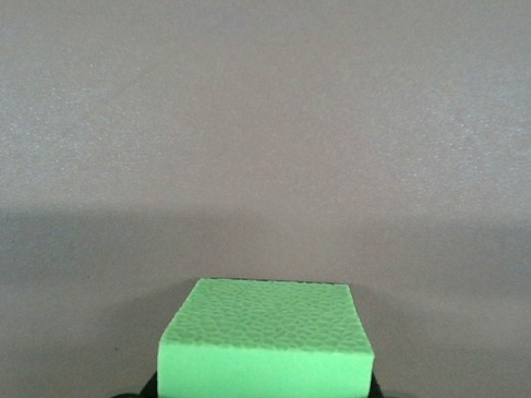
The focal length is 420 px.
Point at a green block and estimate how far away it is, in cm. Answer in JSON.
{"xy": [264, 366], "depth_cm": 11.2}
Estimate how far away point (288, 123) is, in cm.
17.0
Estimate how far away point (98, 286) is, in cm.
17.4
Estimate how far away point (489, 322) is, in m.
0.177
